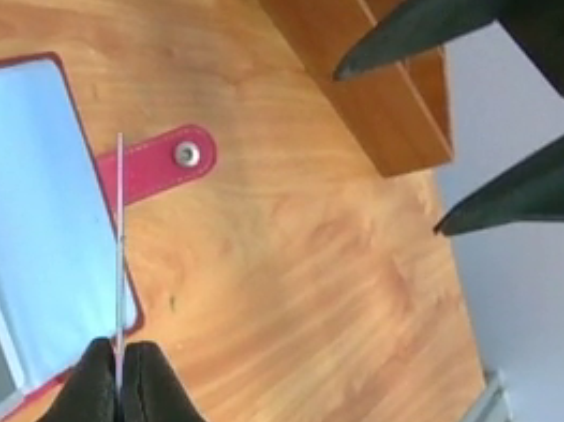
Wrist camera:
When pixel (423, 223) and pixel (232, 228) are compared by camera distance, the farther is pixel (423, 223).
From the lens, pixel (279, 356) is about 17.6 inches away.
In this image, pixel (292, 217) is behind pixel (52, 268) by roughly 8.4 inches.
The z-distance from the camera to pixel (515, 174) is 10.9 inches.
